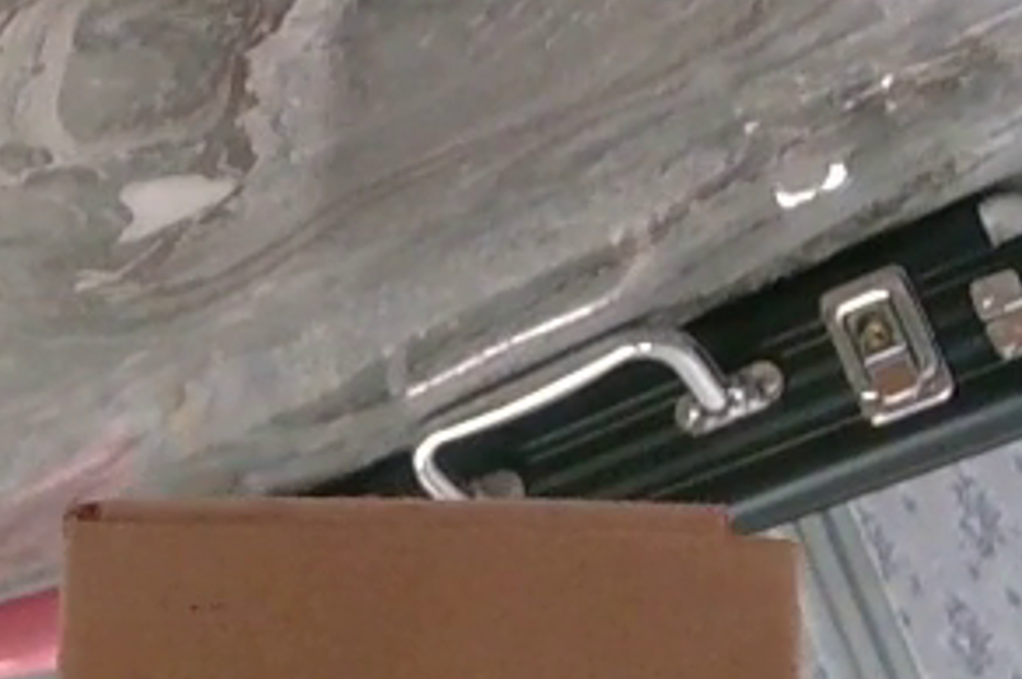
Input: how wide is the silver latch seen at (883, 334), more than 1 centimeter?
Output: Yes
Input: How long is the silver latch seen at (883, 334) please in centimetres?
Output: Roughly 4.0 centimeters.
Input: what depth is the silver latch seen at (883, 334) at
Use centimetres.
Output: About 39.2 centimeters from the camera.
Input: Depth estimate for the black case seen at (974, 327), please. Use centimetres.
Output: It's roughly 38.3 centimeters from the lens.
